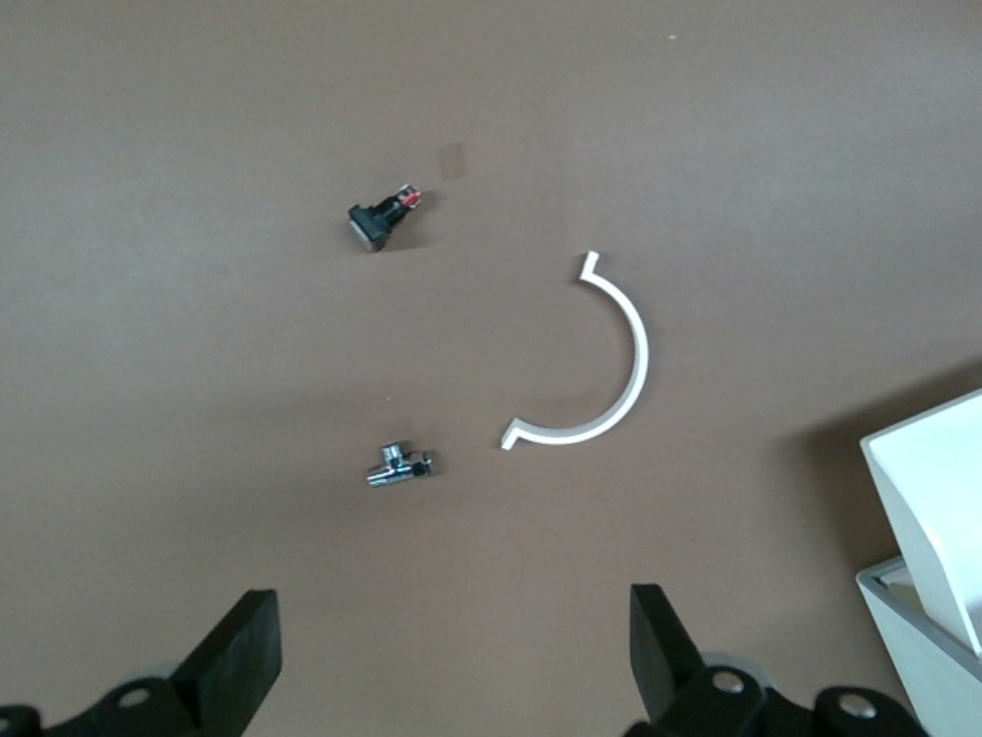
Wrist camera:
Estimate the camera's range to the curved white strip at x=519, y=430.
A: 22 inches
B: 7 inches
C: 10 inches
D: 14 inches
A: 22 inches
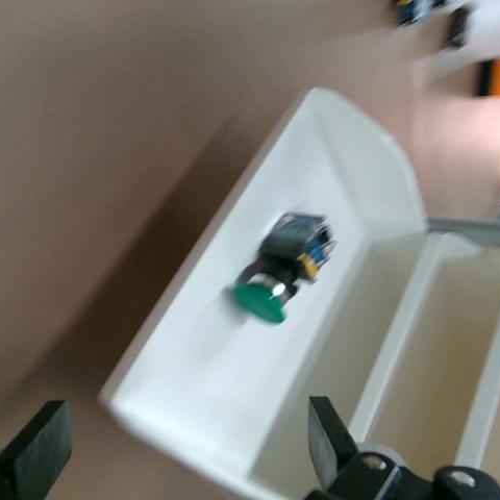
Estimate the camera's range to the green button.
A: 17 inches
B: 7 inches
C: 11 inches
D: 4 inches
C: 11 inches
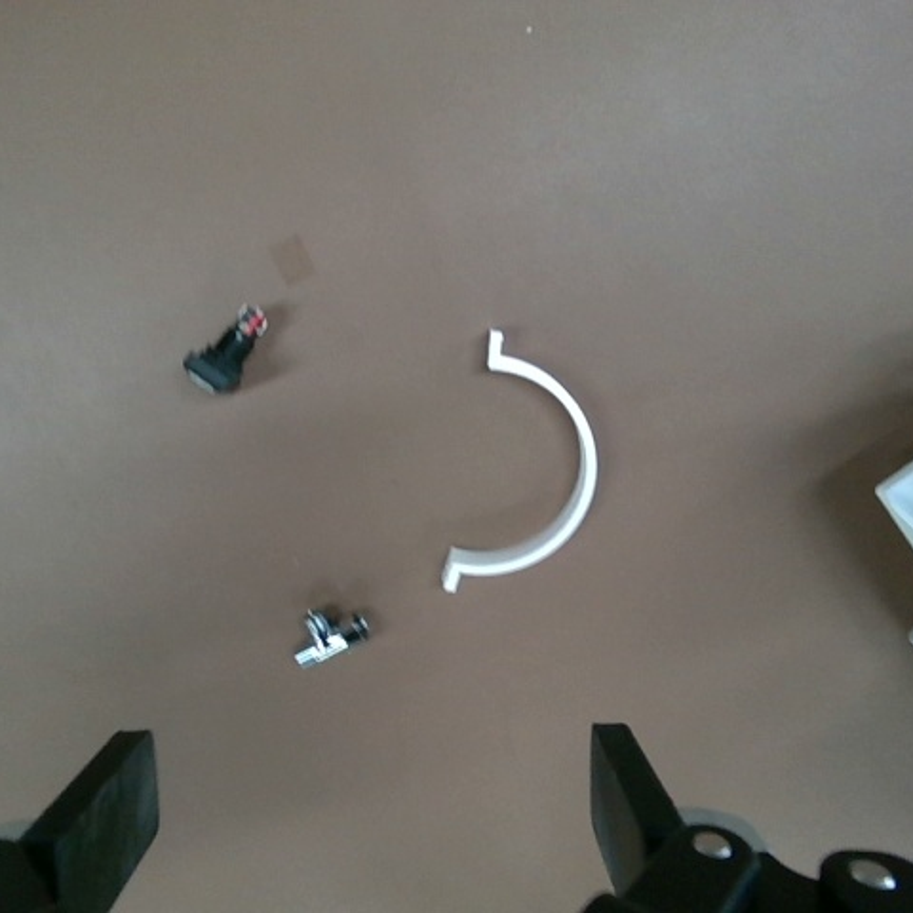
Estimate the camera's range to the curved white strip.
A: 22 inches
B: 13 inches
A: 22 inches
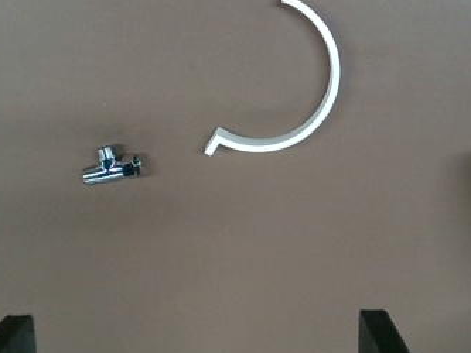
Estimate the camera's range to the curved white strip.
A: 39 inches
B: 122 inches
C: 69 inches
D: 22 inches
D: 22 inches
